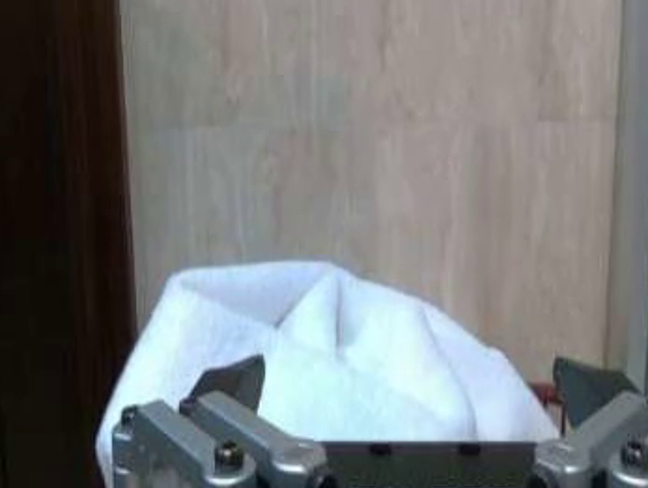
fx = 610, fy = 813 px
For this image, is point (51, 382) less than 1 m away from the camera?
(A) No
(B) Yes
(B) Yes
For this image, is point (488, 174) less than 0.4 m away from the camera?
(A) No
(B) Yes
(A) No
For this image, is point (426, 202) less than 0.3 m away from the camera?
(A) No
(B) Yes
(A) No
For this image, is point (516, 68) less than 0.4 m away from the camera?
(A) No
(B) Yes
(A) No
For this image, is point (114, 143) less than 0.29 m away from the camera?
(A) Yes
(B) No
(B) No
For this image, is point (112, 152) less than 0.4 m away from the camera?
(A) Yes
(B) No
(B) No
